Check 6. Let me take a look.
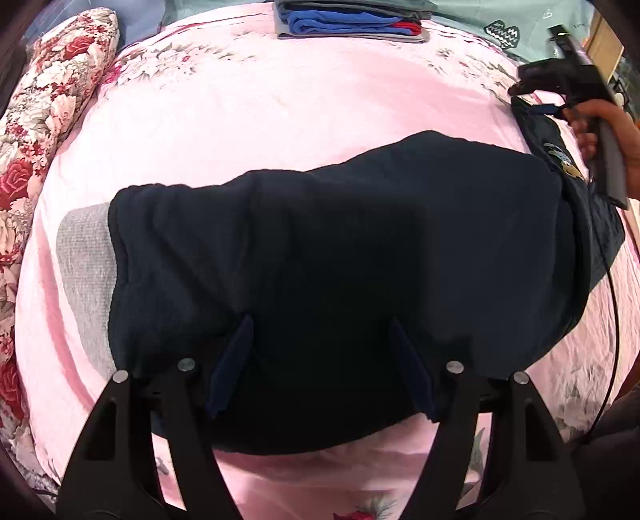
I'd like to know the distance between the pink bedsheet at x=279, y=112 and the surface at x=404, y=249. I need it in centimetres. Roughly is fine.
Around 16cm.
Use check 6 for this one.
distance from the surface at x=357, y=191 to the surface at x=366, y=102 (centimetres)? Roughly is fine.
Around 13cm.
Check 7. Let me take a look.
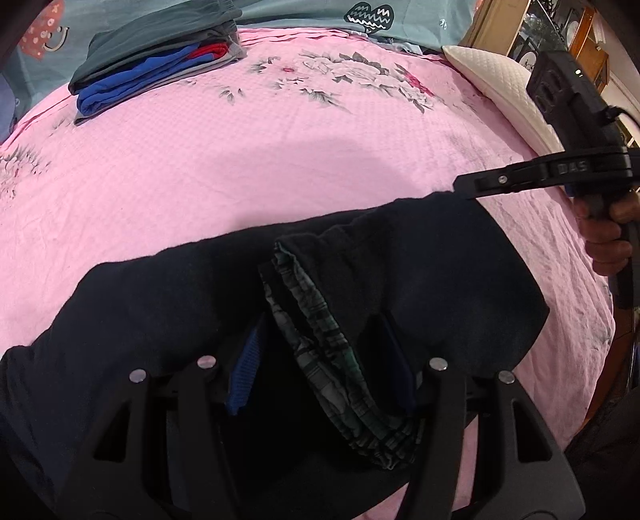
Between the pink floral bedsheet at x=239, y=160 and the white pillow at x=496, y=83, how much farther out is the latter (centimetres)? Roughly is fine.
Around 20cm.
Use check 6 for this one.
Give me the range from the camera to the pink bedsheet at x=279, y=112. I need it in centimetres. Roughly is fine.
Around 19cm.
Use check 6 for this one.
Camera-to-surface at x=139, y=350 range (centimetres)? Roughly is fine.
Around 11cm.
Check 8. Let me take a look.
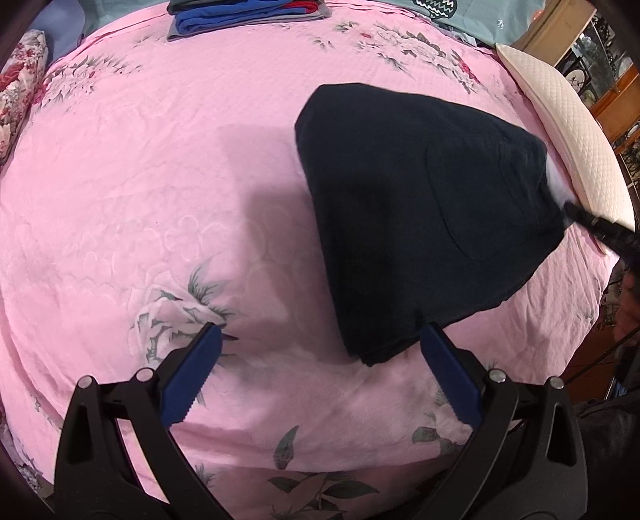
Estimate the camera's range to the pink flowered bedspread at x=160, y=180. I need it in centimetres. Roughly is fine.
Around 16cm.
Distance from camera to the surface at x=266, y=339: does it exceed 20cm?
Nope.
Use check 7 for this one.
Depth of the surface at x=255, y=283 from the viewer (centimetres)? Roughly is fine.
Around 11cm.
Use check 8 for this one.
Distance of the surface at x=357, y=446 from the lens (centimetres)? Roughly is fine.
Around 12cm.
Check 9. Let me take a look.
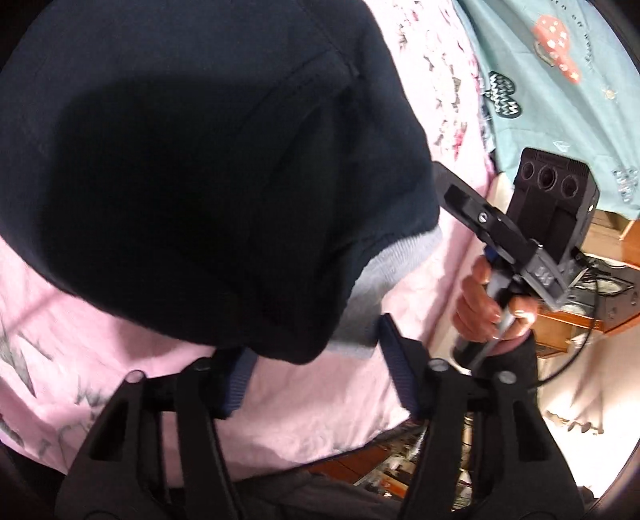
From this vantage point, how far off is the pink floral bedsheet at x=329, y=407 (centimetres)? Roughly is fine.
Around 22cm.
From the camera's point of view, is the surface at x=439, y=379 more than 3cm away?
Yep.
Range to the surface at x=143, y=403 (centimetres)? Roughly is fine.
Around 5cm.
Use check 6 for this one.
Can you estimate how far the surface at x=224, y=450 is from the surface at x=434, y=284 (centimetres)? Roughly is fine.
Around 15cm.
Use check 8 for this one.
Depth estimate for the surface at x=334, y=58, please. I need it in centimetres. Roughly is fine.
Around 24cm.
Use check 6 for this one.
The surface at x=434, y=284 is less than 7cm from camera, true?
Nope.
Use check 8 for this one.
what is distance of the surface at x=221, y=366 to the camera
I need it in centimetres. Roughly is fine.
Around 13cm.
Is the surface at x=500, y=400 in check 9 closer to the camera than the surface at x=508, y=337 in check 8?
Yep.
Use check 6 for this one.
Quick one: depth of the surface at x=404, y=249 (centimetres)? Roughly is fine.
Around 14cm.
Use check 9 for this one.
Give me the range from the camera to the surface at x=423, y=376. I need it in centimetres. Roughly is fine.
Around 7cm.
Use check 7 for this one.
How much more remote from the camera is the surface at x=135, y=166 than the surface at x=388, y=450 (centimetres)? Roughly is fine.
Around 8cm.
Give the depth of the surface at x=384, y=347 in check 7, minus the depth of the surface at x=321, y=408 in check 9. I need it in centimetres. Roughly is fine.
-11cm.
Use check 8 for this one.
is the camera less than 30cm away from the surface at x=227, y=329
Yep.
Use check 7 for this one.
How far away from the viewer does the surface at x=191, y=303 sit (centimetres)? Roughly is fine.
Around 10cm.
